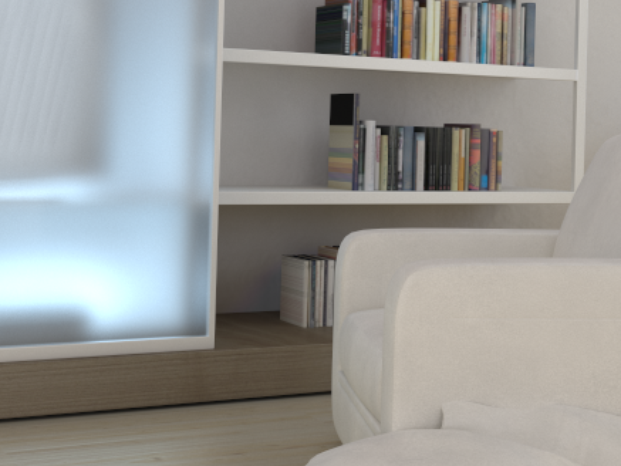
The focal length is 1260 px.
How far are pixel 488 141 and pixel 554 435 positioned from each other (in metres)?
2.22

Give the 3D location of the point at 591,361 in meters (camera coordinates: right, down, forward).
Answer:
(0.58, 0.26, 2.60)

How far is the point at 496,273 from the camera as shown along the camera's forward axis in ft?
8.42

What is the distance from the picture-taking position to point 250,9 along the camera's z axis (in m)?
4.58

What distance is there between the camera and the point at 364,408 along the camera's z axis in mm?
2907

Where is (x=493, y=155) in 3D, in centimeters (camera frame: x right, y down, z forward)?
(68, -29, 463)

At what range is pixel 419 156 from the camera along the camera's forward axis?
4471 millimetres

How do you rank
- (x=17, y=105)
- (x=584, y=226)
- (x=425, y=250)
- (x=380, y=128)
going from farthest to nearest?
(x=380, y=128) → (x=17, y=105) → (x=425, y=250) → (x=584, y=226)

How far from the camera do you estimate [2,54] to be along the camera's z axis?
3.53 m

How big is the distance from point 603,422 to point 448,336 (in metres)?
0.36

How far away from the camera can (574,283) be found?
2.58 metres

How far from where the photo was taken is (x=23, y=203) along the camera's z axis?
359cm

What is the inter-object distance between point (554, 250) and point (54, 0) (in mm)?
1567

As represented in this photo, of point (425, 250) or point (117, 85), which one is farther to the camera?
point (117, 85)

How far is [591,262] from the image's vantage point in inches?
103

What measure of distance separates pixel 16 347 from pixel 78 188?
0.48m

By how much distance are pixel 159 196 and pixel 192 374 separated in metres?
0.54

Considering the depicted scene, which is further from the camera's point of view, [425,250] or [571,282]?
[425,250]

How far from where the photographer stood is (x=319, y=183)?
4766mm

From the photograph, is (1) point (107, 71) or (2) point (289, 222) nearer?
(1) point (107, 71)

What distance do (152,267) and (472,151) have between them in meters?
1.39

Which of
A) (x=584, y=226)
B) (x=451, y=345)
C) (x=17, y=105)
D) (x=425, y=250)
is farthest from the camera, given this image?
(x=17, y=105)

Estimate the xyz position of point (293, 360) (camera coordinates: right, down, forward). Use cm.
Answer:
(-5, 39, 398)
